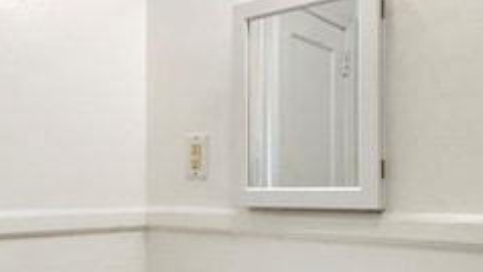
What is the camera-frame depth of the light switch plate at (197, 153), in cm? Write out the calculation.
Opposite edges: (197, 132), (197, 181)
Physical span across the view ≈ 13.6 cm
Apparent span = 181 - 132 = 49 px
Focal length ≈ 610 px
Distance from the camera = focal length · physical span / apparent span = 610 · 13.6 / 49 = 169.3 cm
